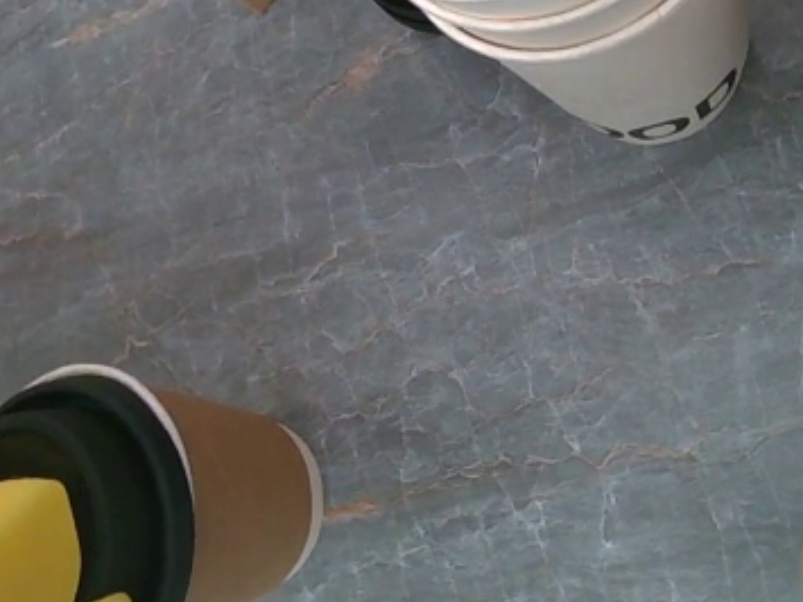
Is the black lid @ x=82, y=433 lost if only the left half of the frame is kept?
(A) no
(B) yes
A
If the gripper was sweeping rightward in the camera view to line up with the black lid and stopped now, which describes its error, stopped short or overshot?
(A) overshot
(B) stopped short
A
